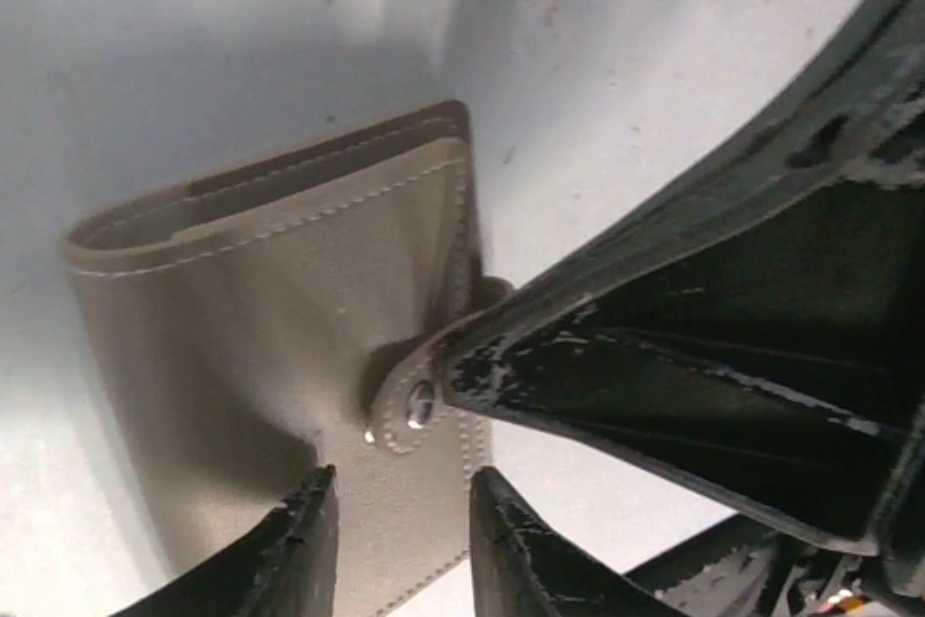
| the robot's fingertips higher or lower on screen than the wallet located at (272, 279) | Lower. |
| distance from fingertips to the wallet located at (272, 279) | 1.9 inches. |
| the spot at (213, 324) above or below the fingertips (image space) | Above. |
